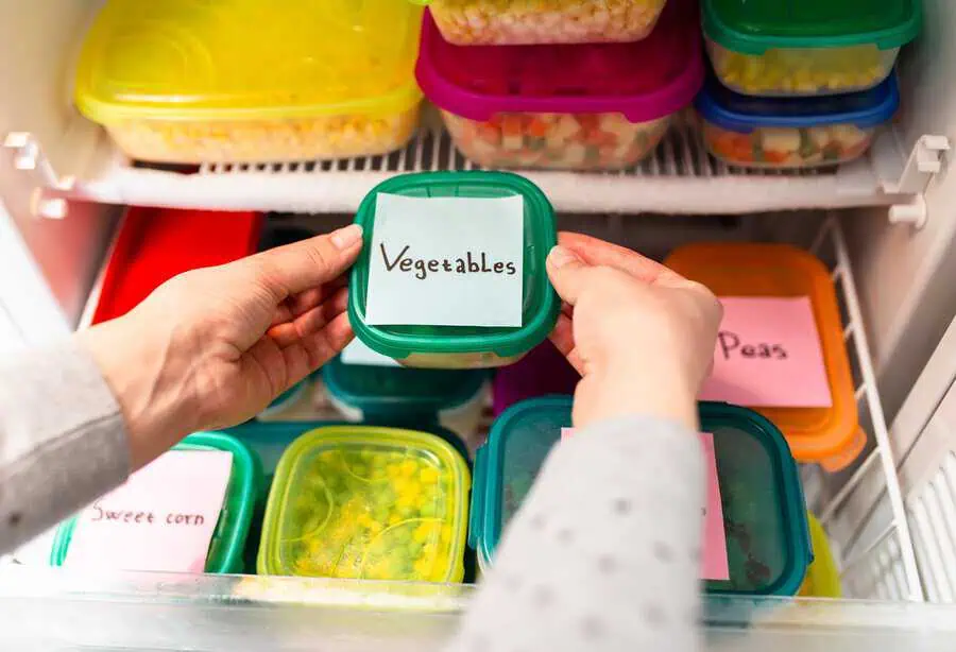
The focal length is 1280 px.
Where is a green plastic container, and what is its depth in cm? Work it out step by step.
Pixel: (739, 479)
Opposite edges: (478, 457), (803, 514)
Size in the image = sqrt((803 - 478)^2 + (514 - 457)^2) = 330 px
Actual size: about 15.5 cm
Depth = focal length * actual size / size in the image = 1280 * 15.5 / 330 = 60.1 cm
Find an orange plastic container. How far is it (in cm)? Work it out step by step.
Pixel: (790, 279)
Opposite edges: (735, 243), (854, 458)
Size in the image = sqrt((854 - 735)^2 + (458 - 243)^2) = 246 px
Actual size: about 13.8 cm
Depth = focal length * actual size / size in the image = 1280 * 13.8 / 246 = 71.8 cm
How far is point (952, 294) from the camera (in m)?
0.641
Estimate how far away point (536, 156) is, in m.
0.649
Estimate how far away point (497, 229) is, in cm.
61.0
